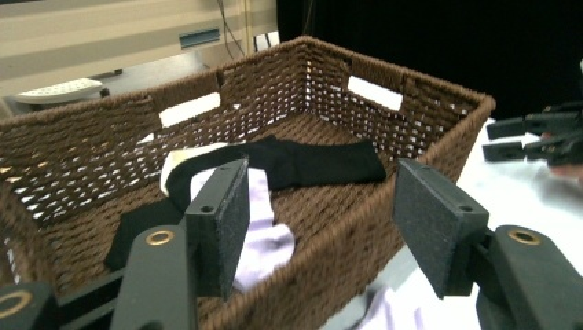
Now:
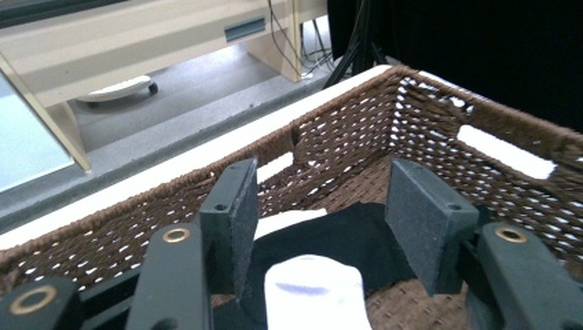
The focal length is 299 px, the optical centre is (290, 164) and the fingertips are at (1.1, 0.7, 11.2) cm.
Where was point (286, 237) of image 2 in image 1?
[212, 157]
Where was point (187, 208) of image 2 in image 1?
[128, 124]
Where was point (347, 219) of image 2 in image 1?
[261, 145]
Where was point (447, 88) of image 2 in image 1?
[336, 49]
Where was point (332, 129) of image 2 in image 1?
[252, 80]
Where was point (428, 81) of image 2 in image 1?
[324, 46]
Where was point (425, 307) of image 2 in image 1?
[316, 202]
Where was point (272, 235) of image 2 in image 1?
[201, 156]
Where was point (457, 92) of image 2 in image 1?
[342, 52]
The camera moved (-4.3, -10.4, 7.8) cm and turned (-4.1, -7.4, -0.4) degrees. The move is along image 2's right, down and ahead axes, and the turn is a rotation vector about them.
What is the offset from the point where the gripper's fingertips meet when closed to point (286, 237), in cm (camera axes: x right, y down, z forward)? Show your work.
Match in image 1: (212, 157)
Lens distortion: small
With the camera's turn undone = (212, 157) rotated by (4.1, 7.4, 0.4) degrees = (252, 136)
Disparity in y = 136 − 237 = -101 px
Pixels from centre = 136 − 164 = -28 px
Depth = (focal length × move down − pixels from centre × move ahead) ÷ disparity = (299 × (-10.4) − (-28) × 7.8) ÷ (-101) = (-3109.6 − (-218.4)) ÷ (-101) = -2891.2 ÷ (-101) = 28.6 cm
Right of the camera = (x − centre x) × depth ÷ focal length = (286 − 290) × 28.6 ÷ 299 = -0.4 cm
Down from the camera = (y − centre y) × depth ÷ focal length = (237 − 164) × 28.6 ÷ 299 = 7.0 cm
From the fingertips = (right, down, depth) − fingertips = (-0.4, 7.0, 28.6) − (1.1, 0.7, 11.2) = (-1.5, 6.3, 17.4) cm
If I closed now, would that point be between the fingertips? no
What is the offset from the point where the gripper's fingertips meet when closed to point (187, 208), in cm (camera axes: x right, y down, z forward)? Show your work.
Match in image 1: (128, 124)
Lens distortion: small
With the camera's turn undone = (128, 124) rotated by (4.1, 7.4, 0.4) degrees = (174, 104)
Disparity in y = 104 − 208 = -104 px
Pixels from centre = 104 − 164 = -60 px
Depth = (focal length × move down − pixels from centre × move ahead) ÷ disparity = (299 × (-10.4) − (-60) × 7.8) ÷ (-104) = (-3109.6 − (-468)) ÷ (-104) = -2641.6 ÷ (-104) = 25.4 cm
Right of the camera = (x − centre x) × depth ÷ focal length = (187 − 290) × 25.4 ÷ 299 = -8.7 cm
Down from the camera = (y − centre y) × depth ÷ focal length = (208 − 164) × 25.4 ÷ 299 = 3.7 cm
From the fingertips = (right, down, depth) − fingertips = (-8.7, 3.7, 25.4) − (1.1, 0.7, 11.2) = (-9.8, 3.0, 14.2) cm
If I closed now, would that point be between the fingertips? no
